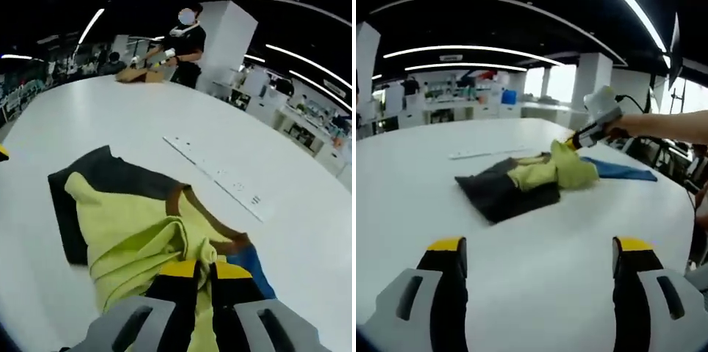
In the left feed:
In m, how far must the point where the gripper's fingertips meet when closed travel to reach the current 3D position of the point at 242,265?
0.079

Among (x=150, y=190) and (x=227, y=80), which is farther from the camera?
(x=227, y=80)

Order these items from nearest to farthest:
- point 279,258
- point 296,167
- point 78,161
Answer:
point 279,258 < point 78,161 < point 296,167

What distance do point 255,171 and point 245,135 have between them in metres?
0.216

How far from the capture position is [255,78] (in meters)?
1.650

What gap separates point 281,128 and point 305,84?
14.067 ft

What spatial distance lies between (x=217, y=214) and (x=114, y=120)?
0.392m

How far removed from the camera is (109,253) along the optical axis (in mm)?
129

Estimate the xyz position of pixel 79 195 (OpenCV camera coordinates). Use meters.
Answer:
(-0.125, 0.021, 0.171)

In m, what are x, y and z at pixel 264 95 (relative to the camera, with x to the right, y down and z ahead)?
(1.165, -1.163, 1.709)

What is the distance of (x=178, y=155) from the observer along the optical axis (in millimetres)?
325

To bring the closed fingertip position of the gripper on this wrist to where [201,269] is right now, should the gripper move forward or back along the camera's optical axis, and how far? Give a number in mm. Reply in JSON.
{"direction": "back", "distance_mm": 23}

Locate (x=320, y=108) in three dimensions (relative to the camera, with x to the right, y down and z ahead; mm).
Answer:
(4998, -2693, 3412)

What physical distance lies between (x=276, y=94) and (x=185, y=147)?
6.703 ft

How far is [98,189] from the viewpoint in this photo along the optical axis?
0.221 metres

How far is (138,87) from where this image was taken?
81.4 centimetres

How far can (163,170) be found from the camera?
0.929ft

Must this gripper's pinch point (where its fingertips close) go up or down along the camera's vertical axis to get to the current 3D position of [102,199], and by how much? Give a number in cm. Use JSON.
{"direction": "up", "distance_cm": 3.7}

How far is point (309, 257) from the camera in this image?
16.8 cm

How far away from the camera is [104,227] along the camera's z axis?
15.7cm

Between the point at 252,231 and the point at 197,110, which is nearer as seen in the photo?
the point at 252,231

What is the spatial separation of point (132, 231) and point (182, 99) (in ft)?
2.233

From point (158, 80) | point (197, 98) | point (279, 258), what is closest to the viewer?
point (279, 258)

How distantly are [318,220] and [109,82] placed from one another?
140.1cm

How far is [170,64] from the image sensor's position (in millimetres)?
1073

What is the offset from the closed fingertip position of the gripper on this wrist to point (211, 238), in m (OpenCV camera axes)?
(0.014, 0.016, 0.070)
